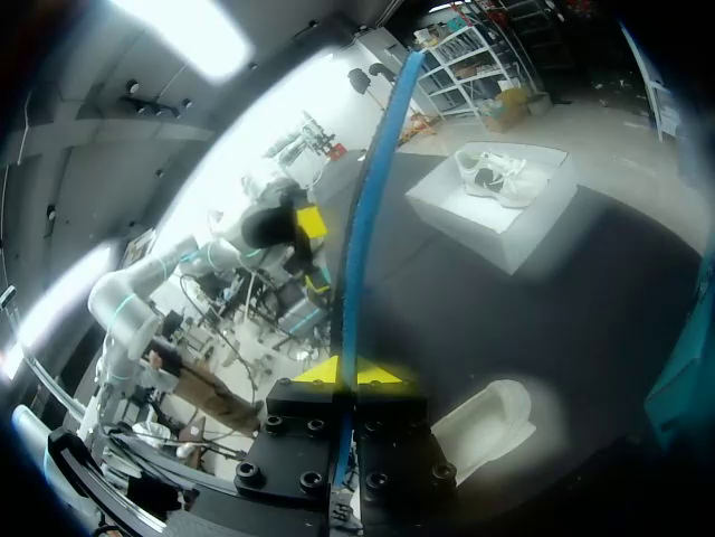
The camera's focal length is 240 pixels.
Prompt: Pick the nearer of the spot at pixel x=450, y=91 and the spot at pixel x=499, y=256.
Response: Comparing the spot at pixel x=450, y=91 and the spot at pixel x=499, y=256, the smaller distance from the camera belongs to the spot at pixel x=499, y=256.

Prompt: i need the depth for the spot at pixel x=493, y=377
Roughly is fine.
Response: In this image, the depth of the spot at pixel x=493, y=377 is roughly 0.28 metres.

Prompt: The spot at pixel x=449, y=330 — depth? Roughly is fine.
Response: From where the picture was taken, the spot at pixel x=449, y=330 is about 0.39 metres away.

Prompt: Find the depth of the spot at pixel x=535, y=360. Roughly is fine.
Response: The camera depth at the spot at pixel x=535, y=360 is 0.24 metres.

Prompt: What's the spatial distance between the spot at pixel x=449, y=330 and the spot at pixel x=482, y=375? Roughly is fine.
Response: The distance separating the spot at pixel x=449, y=330 and the spot at pixel x=482, y=375 is roughly 0.11 metres.

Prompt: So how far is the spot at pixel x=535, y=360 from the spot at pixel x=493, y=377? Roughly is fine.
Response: Measured in 3D, the distance from the spot at pixel x=535, y=360 to the spot at pixel x=493, y=377 is 0.07 metres.

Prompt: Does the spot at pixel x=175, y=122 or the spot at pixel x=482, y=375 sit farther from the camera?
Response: Between the spot at pixel x=175, y=122 and the spot at pixel x=482, y=375, the greater distance from the camera belongs to the spot at pixel x=175, y=122.

